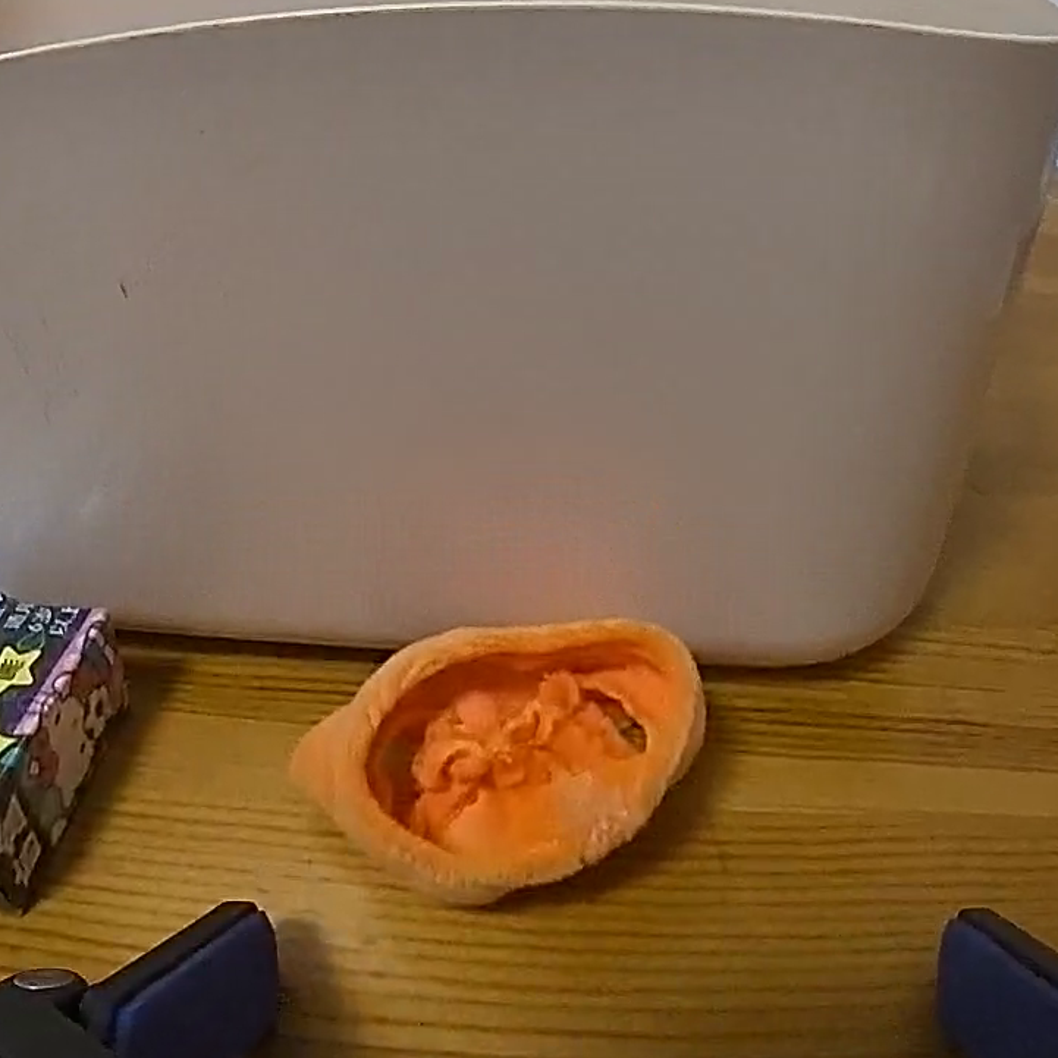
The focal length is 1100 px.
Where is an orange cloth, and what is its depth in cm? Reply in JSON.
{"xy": [486, 766], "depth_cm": 16.5}
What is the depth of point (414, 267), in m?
0.136
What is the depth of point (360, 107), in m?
0.119
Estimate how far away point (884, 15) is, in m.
0.251
